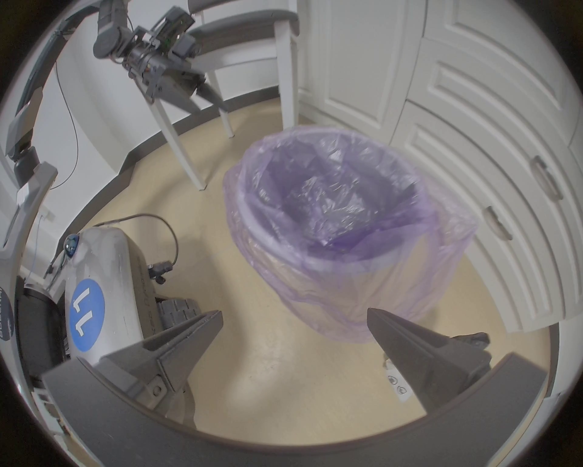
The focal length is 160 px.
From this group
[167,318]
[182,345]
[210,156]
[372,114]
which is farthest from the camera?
[210,156]

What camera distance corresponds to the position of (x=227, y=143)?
66.3 centimetres

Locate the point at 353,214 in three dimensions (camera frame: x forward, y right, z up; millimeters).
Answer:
(254, 105, 33)

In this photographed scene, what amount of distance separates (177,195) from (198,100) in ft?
2.427

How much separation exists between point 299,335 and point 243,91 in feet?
4.381

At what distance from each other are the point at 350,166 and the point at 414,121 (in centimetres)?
32.5

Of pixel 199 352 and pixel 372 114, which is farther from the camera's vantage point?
pixel 372 114

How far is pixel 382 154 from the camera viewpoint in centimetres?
19.4

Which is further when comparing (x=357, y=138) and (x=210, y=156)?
(x=210, y=156)

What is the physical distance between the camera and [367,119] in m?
0.443

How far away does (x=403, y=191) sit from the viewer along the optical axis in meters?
0.175

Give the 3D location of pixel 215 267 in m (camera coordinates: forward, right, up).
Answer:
(0.378, -0.198, -0.086)

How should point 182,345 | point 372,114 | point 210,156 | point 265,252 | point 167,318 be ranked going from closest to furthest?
point 182,345 → point 265,252 → point 167,318 → point 372,114 → point 210,156

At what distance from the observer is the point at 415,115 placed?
29.2 centimetres

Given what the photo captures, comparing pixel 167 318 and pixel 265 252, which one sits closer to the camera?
pixel 265 252

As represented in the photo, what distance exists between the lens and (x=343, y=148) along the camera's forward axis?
229 millimetres

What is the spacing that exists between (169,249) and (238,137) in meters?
0.600

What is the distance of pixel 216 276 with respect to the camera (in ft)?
1.203

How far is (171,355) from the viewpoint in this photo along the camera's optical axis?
0.041 meters

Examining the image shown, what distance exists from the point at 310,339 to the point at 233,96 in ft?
4.366

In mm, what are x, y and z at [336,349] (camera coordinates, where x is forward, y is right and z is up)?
(275, 94, -239)

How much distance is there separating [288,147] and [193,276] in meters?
0.384

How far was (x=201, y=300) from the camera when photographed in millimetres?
338
